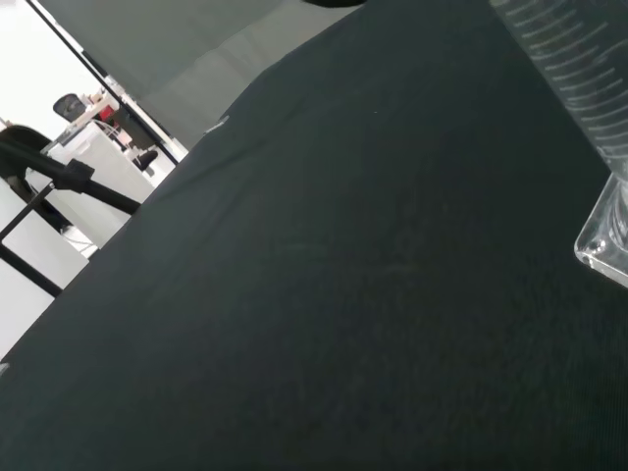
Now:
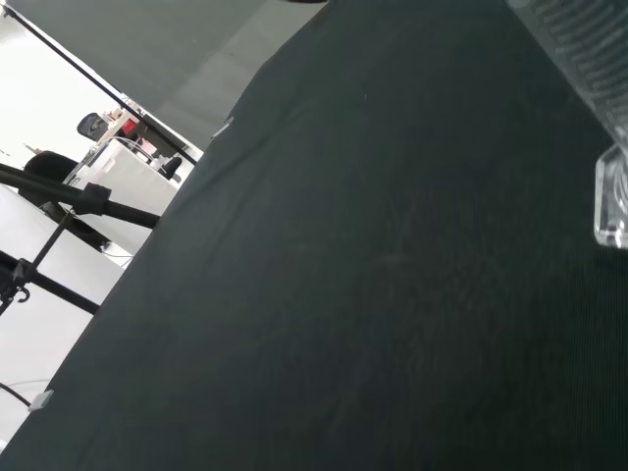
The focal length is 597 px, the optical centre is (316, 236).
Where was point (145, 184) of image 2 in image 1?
[119, 172]
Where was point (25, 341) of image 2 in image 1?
out of view
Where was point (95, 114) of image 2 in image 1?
[74, 95]
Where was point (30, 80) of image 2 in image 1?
[15, 51]
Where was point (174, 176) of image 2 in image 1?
[147, 168]
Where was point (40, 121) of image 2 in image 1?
[18, 93]
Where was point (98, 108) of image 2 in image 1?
[79, 89]
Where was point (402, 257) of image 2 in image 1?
[411, 273]
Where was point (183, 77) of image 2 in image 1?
[174, 70]
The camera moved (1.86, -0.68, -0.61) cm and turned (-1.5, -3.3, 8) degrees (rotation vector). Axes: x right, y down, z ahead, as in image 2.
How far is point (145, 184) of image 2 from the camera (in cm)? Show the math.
Same point in image 1: (119, 172)
Lens distortion: small
Corrected for the turn = (119, 172) rotated by (1.5, 3.3, -8) degrees = (148, 183)
Disparity in x = 148 - 145 = 3 px, too small to triangulate
Depth by eye ≈ 282.7 cm
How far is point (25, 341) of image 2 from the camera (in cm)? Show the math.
Same point in image 1: out of view, so can't triangulate
Depth by eye ≈ 191.3 cm
